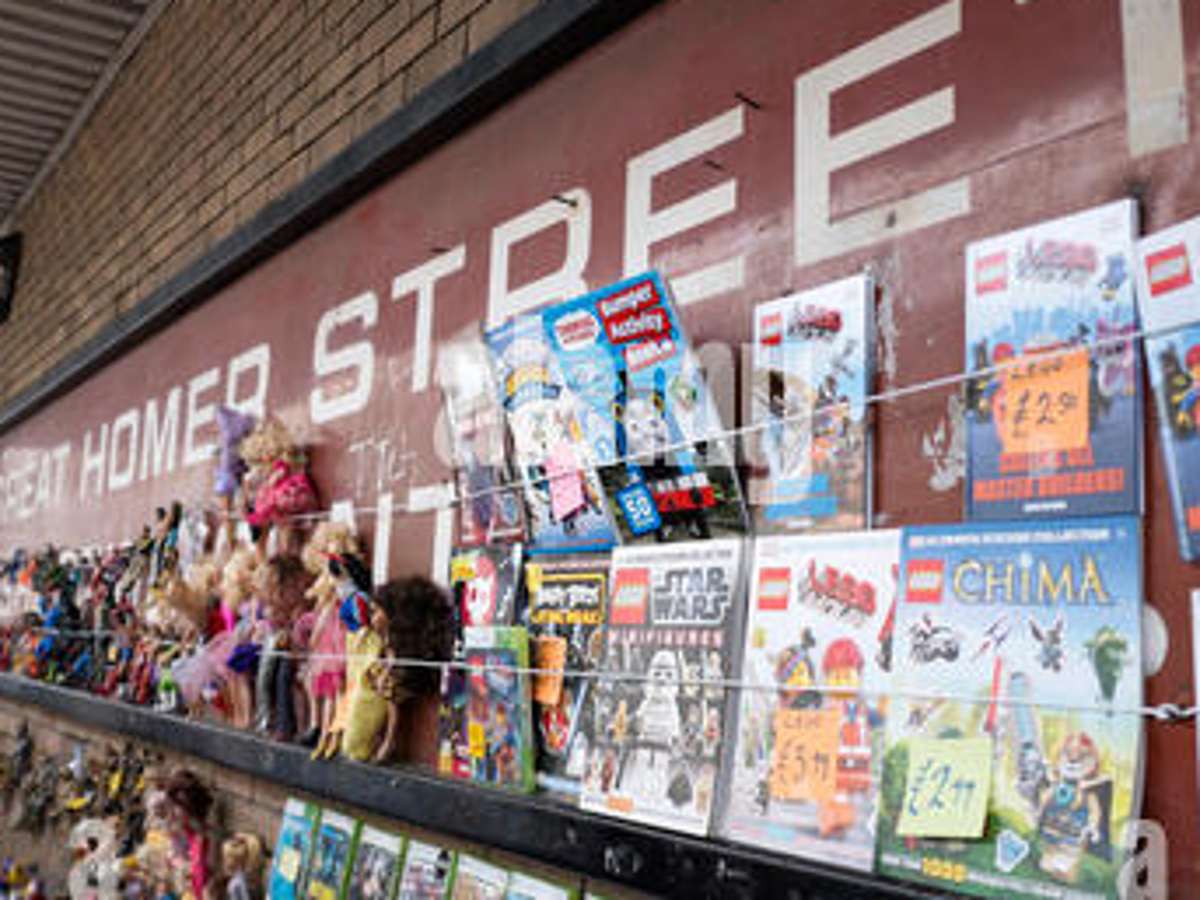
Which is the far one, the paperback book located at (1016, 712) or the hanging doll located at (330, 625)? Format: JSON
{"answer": "hanging doll"}

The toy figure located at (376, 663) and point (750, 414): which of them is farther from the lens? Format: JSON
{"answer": "toy figure located at (376, 663)"}

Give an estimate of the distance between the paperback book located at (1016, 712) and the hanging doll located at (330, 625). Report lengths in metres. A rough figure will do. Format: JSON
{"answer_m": 1.0}

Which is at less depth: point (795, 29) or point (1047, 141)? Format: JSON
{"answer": "point (1047, 141)"}

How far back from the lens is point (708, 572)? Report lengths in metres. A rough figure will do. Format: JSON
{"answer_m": 1.3}

